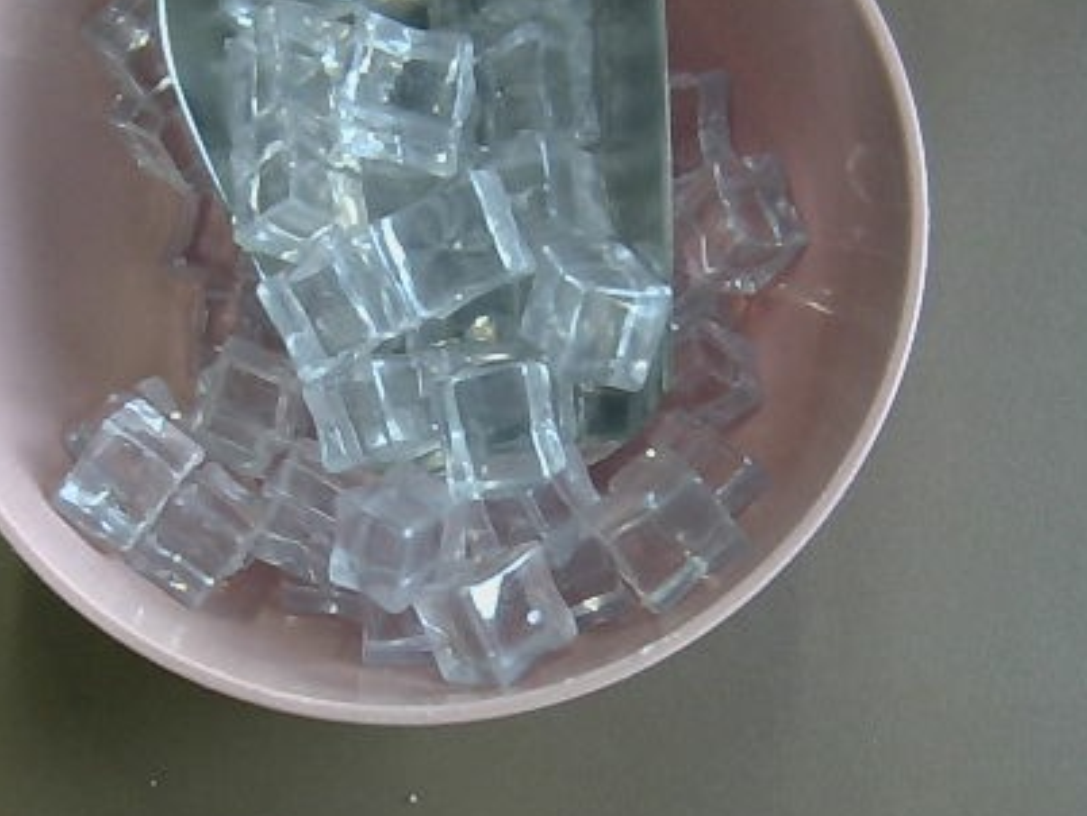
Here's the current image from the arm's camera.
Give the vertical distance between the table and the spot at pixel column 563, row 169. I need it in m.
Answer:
roughly 0.084 meters
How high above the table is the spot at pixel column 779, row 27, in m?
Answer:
roughly 0.073 meters
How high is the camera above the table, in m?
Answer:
roughly 0.332 meters
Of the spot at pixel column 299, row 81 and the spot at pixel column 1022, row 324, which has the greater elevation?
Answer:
the spot at pixel column 299, row 81
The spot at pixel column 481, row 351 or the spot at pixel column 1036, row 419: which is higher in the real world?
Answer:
the spot at pixel column 481, row 351
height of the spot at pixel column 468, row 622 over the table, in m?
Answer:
roughly 0.077 meters
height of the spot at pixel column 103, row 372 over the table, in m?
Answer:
roughly 0.033 meters
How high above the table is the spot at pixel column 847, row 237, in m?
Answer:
roughly 0.069 meters
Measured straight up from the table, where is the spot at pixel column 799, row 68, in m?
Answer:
roughly 0.072 meters
